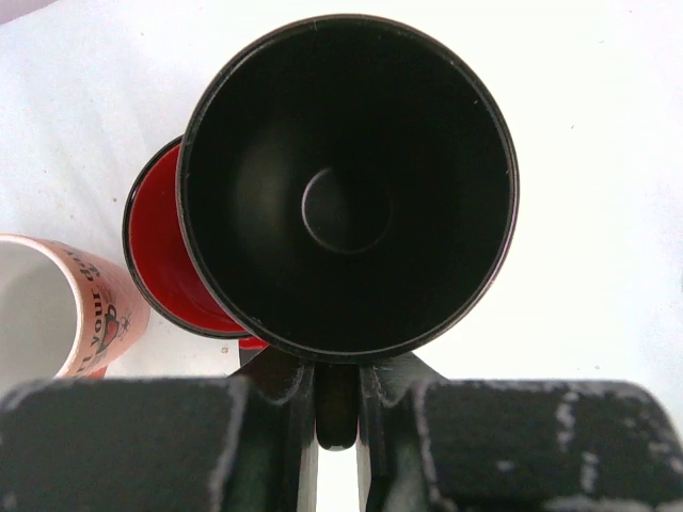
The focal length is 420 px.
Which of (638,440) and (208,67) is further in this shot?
(208,67)

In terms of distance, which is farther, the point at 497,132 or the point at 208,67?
the point at 208,67

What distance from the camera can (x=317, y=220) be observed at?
14.6 cm

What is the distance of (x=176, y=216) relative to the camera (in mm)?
186

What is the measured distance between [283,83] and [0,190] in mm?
248

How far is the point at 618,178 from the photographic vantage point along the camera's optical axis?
0.259 m

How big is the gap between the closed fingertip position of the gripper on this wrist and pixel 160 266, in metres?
0.084

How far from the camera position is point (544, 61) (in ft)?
0.864

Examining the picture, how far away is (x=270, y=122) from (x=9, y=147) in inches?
9.43

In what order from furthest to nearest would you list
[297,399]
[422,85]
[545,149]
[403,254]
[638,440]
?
[545,149]
[403,254]
[422,85]
[297,399]
[638,440]

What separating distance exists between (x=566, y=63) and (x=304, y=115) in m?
0.229

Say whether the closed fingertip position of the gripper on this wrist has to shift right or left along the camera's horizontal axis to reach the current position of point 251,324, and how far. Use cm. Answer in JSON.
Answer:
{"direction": "left", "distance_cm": 1.7}

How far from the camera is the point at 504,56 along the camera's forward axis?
0.263 meters

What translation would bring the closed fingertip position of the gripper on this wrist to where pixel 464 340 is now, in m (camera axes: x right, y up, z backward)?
(0.074, -0.031, -0.100)

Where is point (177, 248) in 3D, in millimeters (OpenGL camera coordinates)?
(-77, 5, -190)

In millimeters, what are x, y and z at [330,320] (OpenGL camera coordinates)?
(-4, -15, -103)

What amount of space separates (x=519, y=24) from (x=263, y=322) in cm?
27.4

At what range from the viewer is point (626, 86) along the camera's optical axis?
263 mm

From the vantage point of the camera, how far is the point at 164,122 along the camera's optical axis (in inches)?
10.12

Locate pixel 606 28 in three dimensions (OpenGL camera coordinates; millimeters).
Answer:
(168, 149, -265)

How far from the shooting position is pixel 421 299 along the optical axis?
0.102 m

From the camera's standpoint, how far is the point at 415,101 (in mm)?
104

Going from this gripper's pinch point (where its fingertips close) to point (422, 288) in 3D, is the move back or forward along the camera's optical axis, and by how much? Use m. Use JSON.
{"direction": "back", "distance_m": 0.043}

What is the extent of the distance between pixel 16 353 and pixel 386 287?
0.581 ft

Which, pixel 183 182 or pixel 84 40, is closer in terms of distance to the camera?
pixel 183 182

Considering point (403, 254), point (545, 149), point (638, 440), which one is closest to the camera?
point (638, 440)

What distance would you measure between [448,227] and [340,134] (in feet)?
0.146
